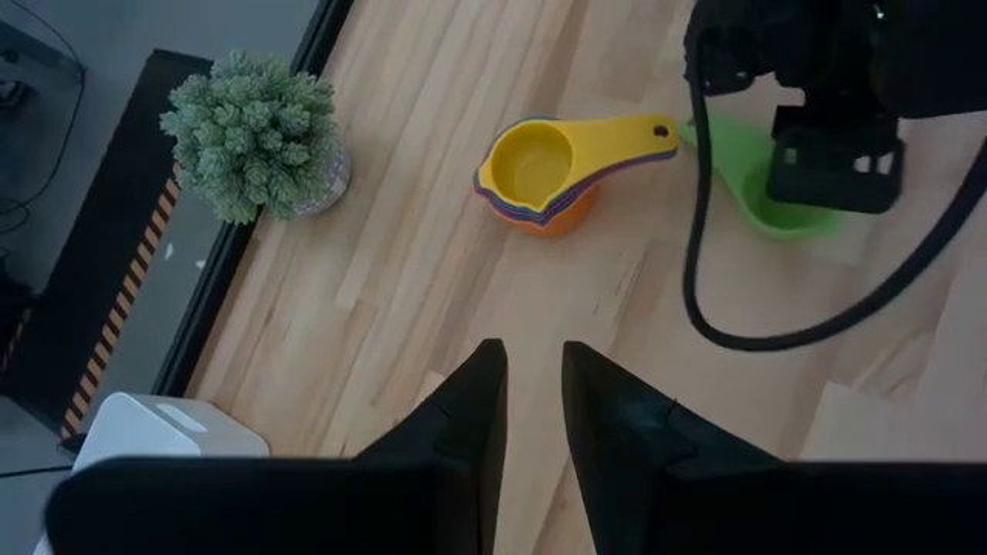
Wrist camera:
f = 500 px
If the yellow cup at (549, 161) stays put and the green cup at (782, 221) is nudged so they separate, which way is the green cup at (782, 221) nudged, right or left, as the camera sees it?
Right
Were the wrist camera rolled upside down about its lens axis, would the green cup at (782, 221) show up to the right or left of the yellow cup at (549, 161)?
Left
